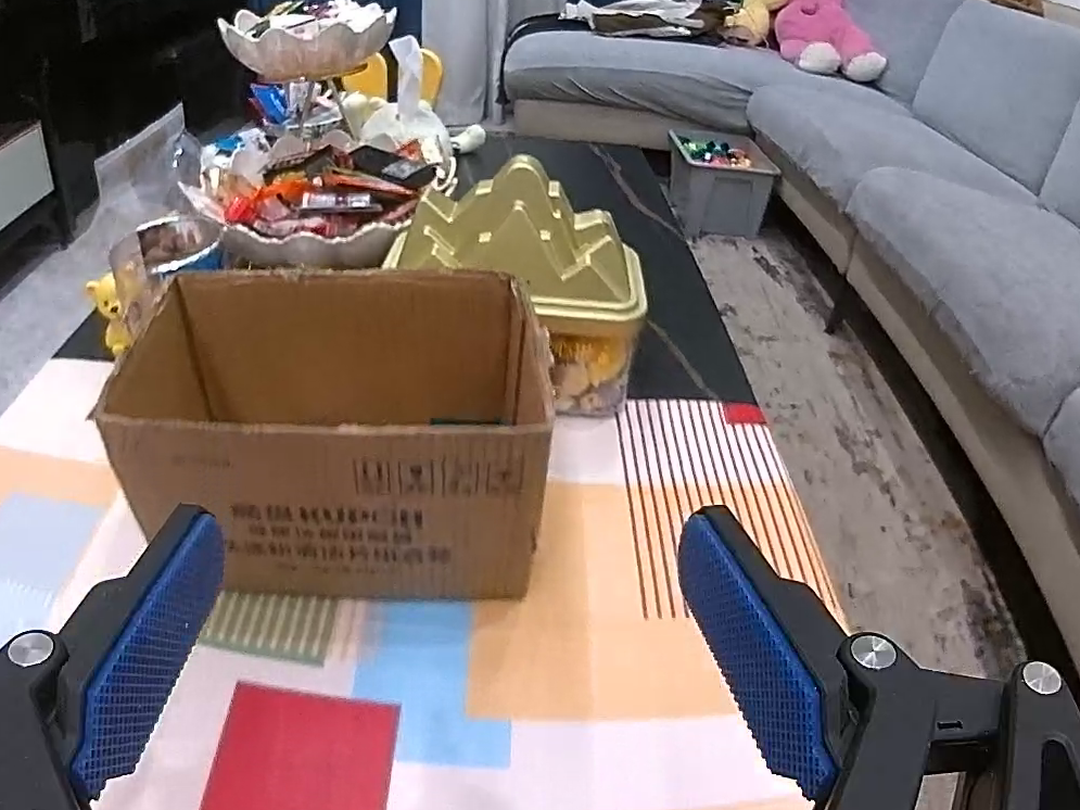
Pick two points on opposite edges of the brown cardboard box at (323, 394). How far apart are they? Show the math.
Actual size ≈ 20.2 cm
Opposite edges: (322, 594), (324, 272)
Size in pixels = √((324 − 322)² + (594 − 272)²) = 322 px
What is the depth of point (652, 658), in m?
0.35
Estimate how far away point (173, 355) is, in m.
0.42
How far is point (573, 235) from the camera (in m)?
0.49
